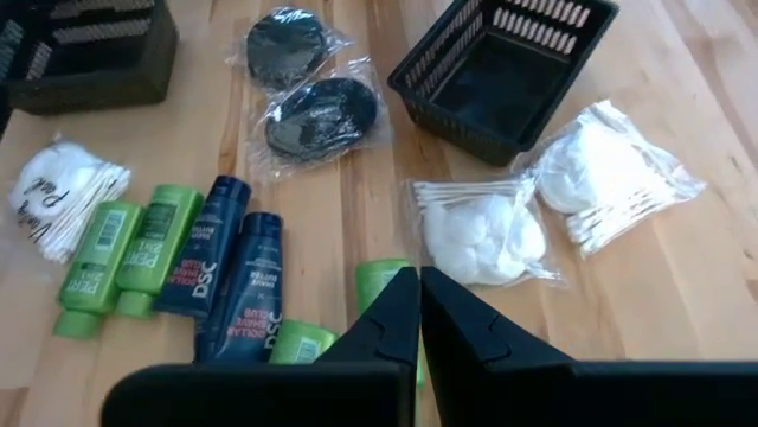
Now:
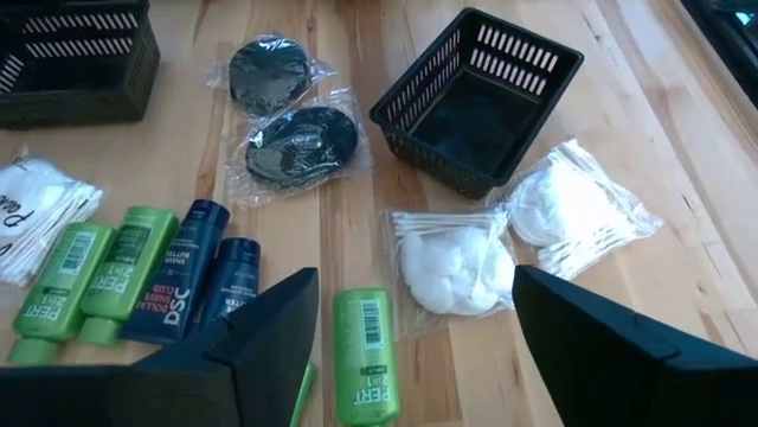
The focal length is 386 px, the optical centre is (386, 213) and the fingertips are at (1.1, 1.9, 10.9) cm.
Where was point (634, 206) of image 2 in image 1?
[673, 169]
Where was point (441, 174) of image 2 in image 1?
[463, 142]
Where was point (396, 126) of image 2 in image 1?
[415, 93]
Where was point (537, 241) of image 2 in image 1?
[566, 208]
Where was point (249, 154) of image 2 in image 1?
[269, 129]
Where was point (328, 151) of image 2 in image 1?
[348, 122]
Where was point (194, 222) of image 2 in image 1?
[218, 198]
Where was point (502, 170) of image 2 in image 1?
[528, 134]
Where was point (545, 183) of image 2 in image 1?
[574, 147]
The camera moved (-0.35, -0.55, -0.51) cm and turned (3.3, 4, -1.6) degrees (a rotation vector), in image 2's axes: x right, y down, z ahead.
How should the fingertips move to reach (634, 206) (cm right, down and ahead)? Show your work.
In image 1: (673, 169)
Lens distortion: small
Corrected for the turn = (673, 169) rotated by (-3.3, -4, 1.6) degrees = (633, 200)
Disparity in y = 200 - 206 = -6 px, too small to triangulate
Depth by eye ≈ 30.0 cm
Right of the camera = (x - centre x) · depth / focal length = (634 - 386) · 30.0 / 386 = 19.3 cm
Down from the camera = (y - centre y) · depth / focal length = (206 - 213) · 30.0 / 386 = -0.5 cm
From the fingertips = (right, down, depth) - fingertips = (19.3, -0.5, 30.0) - (1.1, 1.9, 10.9) = (18.2, -2.4, 19.1) cm
Between the fingers? no
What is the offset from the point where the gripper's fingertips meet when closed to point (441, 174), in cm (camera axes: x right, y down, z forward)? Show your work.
In image 1: (463, 142)
Lens distortion: small
Corrected for the turn = (463, 142) rotated by (-3.3, -4, 1.6) degrees = (436, 167)
Disparity in y = 167 - 174 = -7 px, too small to triangulate
Depth by eye ≈ 30.2 cm
Right of the camera = (x - centre x) · depth / focal length = (441 - 386) · 30.2 / 386 = 4.3 cm
Down from the camera = (y - centre y) · depth / focal length = (174 - 213) · 30.2 / 386 = -3.1 cm
From the fingertips = (right, down, depth) - fingertips = (4.3, -3.1, 30.2) - (1.1, 1.9, 10.9) = (3.2, -5.0, 19.3) cm
Between the fingers? no
